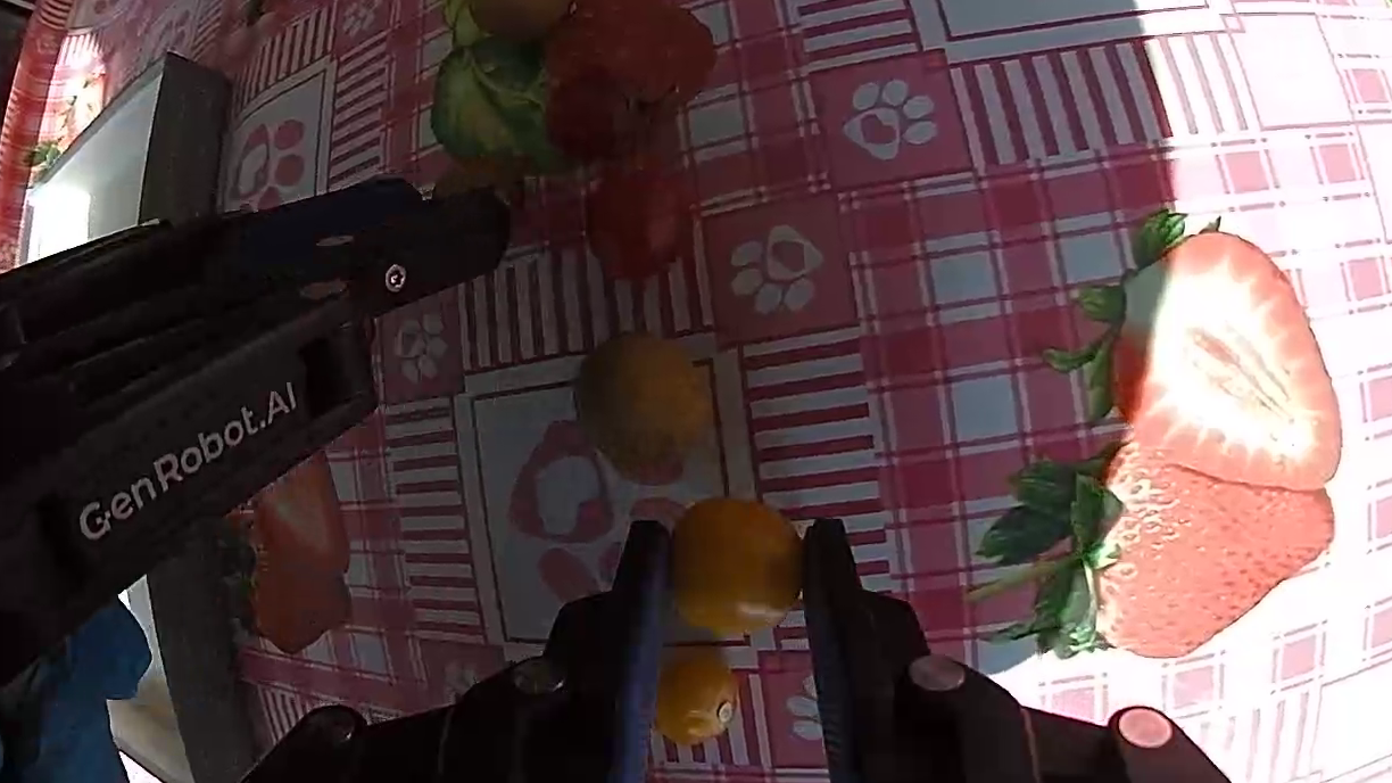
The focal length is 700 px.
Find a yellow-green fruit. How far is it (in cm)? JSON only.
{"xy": [641, 402], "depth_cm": 12.9}
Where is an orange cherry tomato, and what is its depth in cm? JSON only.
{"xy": [737, 562], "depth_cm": 11.0}
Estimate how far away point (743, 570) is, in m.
0.109
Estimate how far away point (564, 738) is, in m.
0.067
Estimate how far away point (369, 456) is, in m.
0.176
